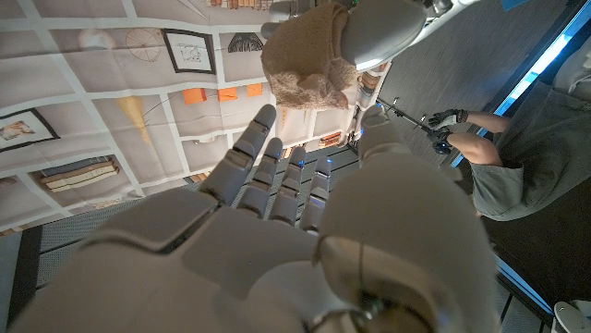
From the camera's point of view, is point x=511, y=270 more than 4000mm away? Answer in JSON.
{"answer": false}
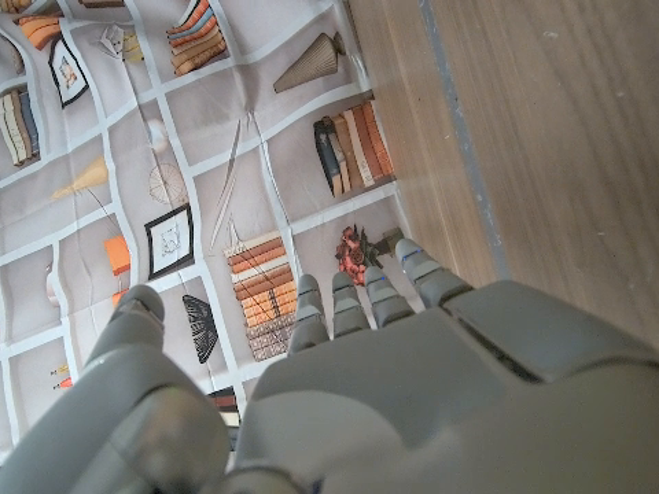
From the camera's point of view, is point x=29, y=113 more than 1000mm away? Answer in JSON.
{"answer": false}
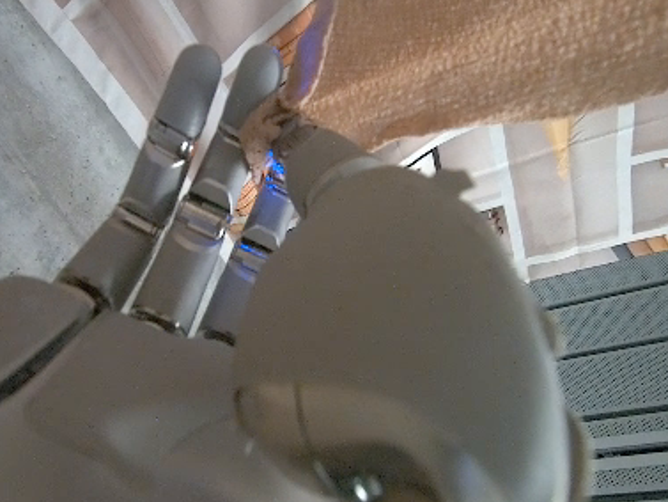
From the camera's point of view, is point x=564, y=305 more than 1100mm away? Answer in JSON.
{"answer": true}
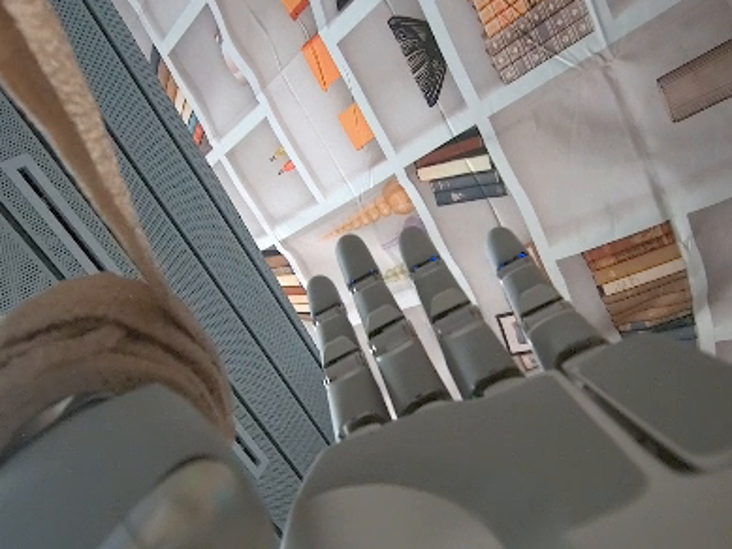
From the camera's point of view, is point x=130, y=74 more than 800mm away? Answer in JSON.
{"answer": true}
